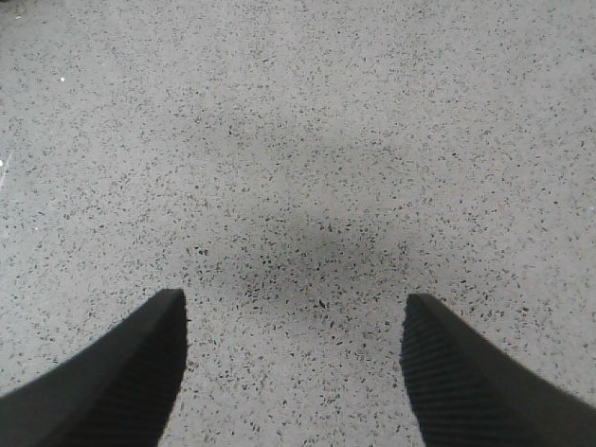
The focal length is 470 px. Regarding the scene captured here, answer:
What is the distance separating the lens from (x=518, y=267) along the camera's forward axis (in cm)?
28.7

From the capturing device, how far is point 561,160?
0.31 metres

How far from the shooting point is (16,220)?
0.32m

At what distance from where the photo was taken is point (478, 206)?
30.5 centimetres

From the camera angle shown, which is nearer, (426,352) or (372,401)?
(426,352)

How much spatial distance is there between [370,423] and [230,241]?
137mm

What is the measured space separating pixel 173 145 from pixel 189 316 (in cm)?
12.7

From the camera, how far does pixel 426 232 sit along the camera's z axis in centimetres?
30.0

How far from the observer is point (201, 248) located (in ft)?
1.00

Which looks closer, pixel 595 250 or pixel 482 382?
pixel 482 382

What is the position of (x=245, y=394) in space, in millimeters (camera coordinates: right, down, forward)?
(-30, 97, 270)

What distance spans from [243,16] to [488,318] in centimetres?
29.6

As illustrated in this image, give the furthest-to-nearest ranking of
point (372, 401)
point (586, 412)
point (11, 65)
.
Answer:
1. point (11, 65)
2. point (372, 401)
3. point (586, 412)

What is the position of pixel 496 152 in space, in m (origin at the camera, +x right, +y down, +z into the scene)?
(0.135, -0.048, 0.319)

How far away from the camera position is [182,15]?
1.276 feet

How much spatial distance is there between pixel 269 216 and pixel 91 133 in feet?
0.50

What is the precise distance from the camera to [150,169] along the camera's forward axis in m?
0.33

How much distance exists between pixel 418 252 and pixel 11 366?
25.8 cm

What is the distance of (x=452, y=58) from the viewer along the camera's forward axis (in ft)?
1.16

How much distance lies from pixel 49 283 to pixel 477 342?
289 millimetres

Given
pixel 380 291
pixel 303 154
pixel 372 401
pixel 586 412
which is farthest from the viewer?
pixel 303 154

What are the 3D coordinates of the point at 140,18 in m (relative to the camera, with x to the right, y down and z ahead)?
(-0.132, -0.172, 0.391)

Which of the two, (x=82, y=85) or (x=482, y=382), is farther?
(x=82, y=85)
